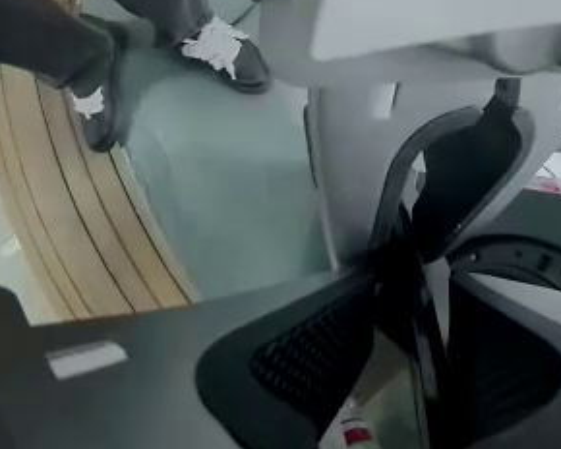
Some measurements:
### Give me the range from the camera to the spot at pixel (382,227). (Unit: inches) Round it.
Roughly 4 in

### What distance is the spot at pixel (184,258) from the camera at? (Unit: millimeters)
Roughly 749 mm

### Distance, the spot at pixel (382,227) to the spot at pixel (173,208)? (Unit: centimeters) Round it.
Roughly 67 cm

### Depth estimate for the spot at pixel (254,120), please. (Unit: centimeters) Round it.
Roughly 65 cm

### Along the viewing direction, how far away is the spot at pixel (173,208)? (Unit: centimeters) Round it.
Roughly 72 cm

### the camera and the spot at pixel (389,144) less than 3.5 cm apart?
No

